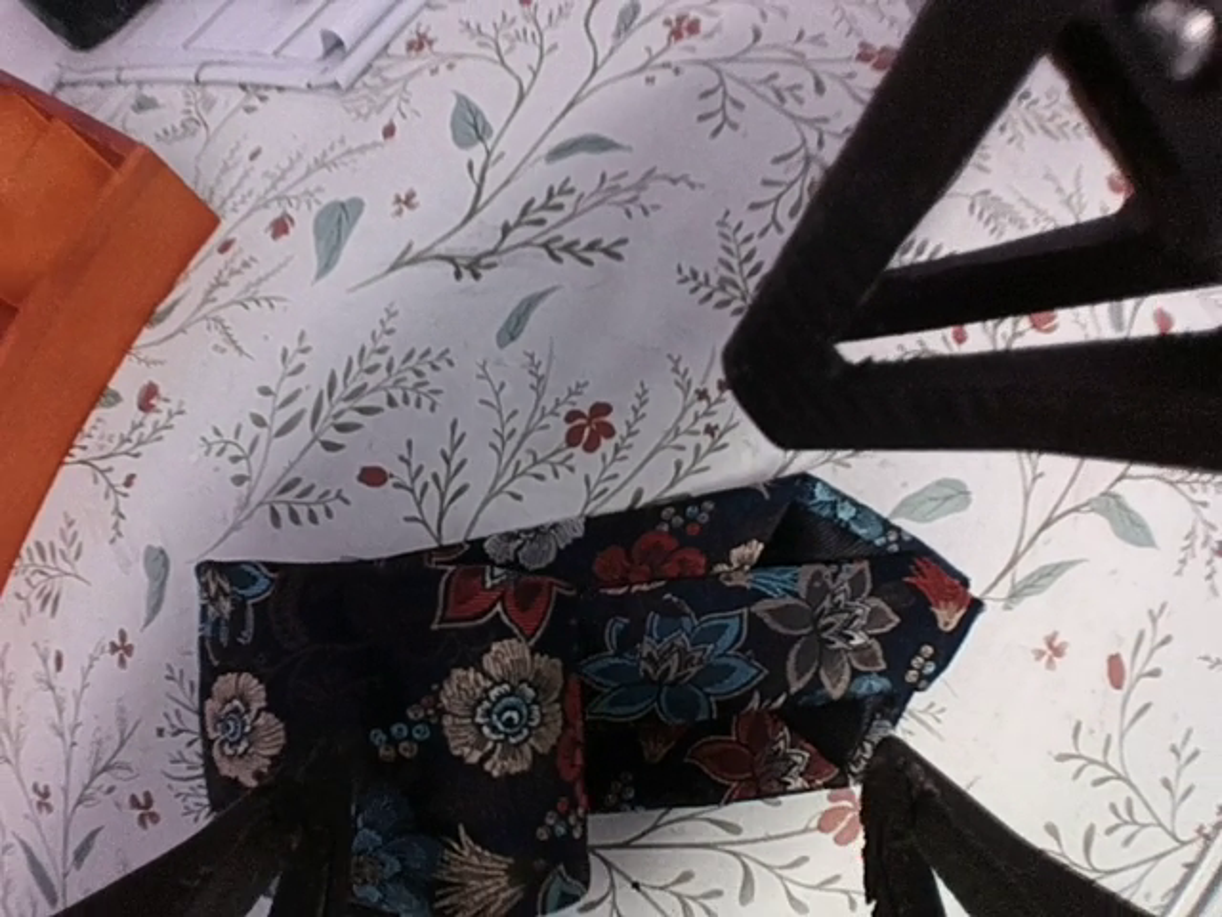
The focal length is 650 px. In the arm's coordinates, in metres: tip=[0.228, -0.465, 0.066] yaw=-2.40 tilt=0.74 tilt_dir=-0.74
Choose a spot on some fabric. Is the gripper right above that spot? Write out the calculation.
Fabric: pixel (701, 650)
Where the gripper would land: (624, 736)
Gap right in the image ≈ 0.018 m
Gap up in the image ≈ 0.021 m
Image right, in the arm's axes = (cos(yaw), sin(yaw)) = (cos(-2.40), sin(-2.40)) = (-0.737, -0.675)
Image up, in the arm's axes = (-sin(yaw), cos(yaw)) = (0.675, -0.737)
Move = gap right * image right + gap up * image up = 0.018 * (-0.737, -0.675) + 0.021 * (0.675, -0.737) = (0.001, -0.028) m
Target = tip + move = (0.228, -0.465) + (0.001, -0.028) = (0.229, -0.493) m
Distance to move = sqrt(0.001^2 + (-0.028)^2) = 0.028 m
Lined up (within 0.02 m)? 0.028 >= 0.02, so no
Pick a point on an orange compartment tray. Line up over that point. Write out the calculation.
Orange compartment tray: pixel (104, 228)
Where the gripper would land: (624, 736)
Gap right in the image ≈ -0.169 m
Gap up in the image ≈ 0.141 m
Image right, in the arm's axes = (cos(yaw), sin(yaw)) = (cos(-2.40), sin(-2.40)) = (-0.737, -0.675)
Image up, in the arm's axes = (-sin(yaw), cos(yaw)) = (0.675, -0.737)
Move = gap right * image right + gap up * image up = -0.169 * (-0.737, -0.675) + 0.141 * (0.675, -0.737) = (0.220, 0.010) m
Target = tip + move = (0.228, -0.465) + (0.220, 0.010) = (0.448, -0.455) m
Distance to move = sqrt(0.220^2 + 0.010^2) = 0.220 m
Lined up before moving (within 0.02 m)? 0.220 >= 0.02, so no
